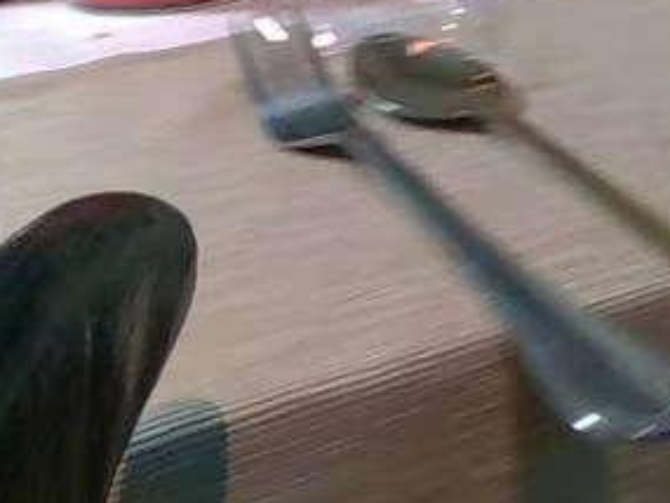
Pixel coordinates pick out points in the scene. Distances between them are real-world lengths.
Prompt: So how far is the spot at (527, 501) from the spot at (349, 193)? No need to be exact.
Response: Best guess: 3 inches.

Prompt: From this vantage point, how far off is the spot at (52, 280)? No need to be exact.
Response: About 3 inches.

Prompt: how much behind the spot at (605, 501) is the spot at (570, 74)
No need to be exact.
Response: Around 4 inches, I think.

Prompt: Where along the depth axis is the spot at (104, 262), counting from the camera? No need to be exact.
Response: The spot at (104, 262) sits about 3 inches away.

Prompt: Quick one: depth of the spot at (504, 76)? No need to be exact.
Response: 11 inches or so.

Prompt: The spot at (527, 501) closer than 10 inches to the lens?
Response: Yes

